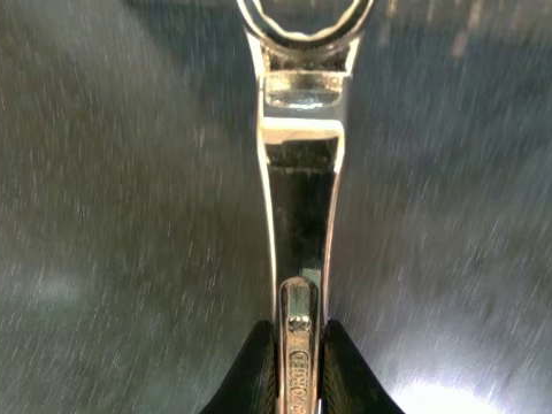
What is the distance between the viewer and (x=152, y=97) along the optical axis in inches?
10.15

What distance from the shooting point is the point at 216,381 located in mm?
206

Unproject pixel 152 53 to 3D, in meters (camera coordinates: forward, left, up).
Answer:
(0.267, 0.087, 0.109)

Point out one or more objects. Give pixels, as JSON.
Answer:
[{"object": "shiny metal wrench", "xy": [299, 161]}]

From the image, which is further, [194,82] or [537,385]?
[194,82]

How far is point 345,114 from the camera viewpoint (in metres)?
0.23

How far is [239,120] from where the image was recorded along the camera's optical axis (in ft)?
0.80

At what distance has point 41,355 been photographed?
0.22 m

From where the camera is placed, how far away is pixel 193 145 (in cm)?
24.4

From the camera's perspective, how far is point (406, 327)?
0.653 feet

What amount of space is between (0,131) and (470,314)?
0.33 meters

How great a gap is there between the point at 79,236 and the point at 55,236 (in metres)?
0.02

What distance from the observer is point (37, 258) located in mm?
240

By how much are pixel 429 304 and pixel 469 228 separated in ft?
0.16

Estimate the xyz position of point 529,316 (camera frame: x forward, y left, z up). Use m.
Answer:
(0.191, -0.135, -0.058)

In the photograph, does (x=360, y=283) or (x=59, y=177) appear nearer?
(x=360, y=283)

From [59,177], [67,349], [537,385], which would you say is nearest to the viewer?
[537,385]
